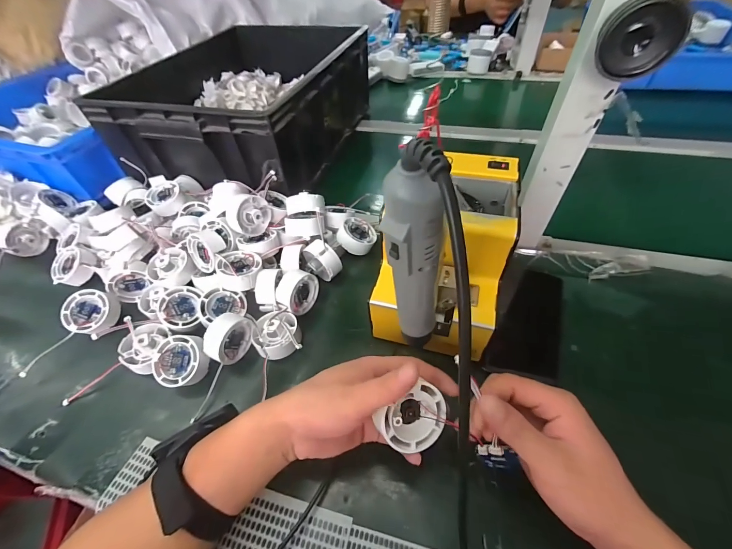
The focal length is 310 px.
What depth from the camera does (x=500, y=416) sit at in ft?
0.687

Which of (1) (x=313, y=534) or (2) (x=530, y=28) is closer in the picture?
(1) (x=313, y=534)

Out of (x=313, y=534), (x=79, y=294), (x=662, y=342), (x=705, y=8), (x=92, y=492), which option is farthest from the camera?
(x=705, y=8)

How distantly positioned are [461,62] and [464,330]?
108.1 cm

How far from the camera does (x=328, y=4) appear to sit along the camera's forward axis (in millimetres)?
838

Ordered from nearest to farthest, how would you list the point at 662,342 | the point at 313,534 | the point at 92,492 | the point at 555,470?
the point at 555,470 → the point at 313,534 → the point at 92,492 → the point at 662,342

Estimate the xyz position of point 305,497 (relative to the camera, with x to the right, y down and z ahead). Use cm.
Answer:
(-5.2, 19.2, 27.1)

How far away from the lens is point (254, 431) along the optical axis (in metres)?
0.239

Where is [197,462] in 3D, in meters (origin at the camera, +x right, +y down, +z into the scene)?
(-0.129, 0.144, 0.241)

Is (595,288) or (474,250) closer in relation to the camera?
(474,250)

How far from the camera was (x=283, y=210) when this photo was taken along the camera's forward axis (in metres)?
0.465

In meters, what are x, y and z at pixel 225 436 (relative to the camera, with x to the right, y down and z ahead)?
(-0.111, 0.127, 0.248)

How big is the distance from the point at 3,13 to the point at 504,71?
126.7 centimetres

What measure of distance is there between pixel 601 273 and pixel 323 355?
1.212ft

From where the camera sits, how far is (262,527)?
10.28 inches

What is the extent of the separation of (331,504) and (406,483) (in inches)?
2.69

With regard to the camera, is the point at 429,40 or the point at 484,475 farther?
the point at 429,40

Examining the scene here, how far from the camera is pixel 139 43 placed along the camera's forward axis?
0.809 metres

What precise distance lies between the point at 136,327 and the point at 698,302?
694 millimetres

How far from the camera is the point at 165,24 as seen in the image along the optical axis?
0.647 metres

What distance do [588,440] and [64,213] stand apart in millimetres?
752

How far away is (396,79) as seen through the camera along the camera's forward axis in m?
0.907

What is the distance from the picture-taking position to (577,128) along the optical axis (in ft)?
1.039
